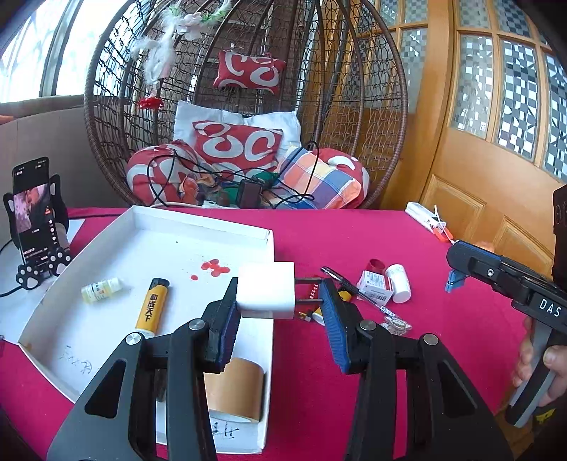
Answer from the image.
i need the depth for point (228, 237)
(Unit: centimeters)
34.5
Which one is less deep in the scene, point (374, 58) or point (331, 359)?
point (331, 359)
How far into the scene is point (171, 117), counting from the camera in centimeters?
72.3
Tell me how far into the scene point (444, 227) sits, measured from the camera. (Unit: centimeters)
57.5
